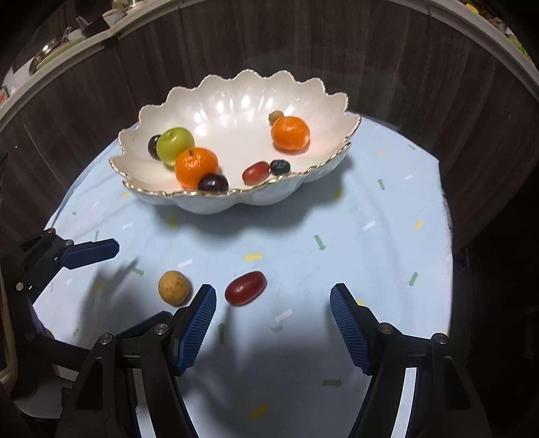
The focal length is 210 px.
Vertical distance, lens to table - 156 millimeters
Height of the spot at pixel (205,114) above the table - 23 millimeters
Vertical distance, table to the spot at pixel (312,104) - 41 millimeters
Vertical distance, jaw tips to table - 28 millimeters
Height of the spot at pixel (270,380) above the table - 0 millimeters
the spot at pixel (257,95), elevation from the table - 36 millimeters
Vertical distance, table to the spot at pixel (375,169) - 0 millimeters
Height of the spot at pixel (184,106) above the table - 47 millimeters
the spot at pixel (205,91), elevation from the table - 56 millimeters
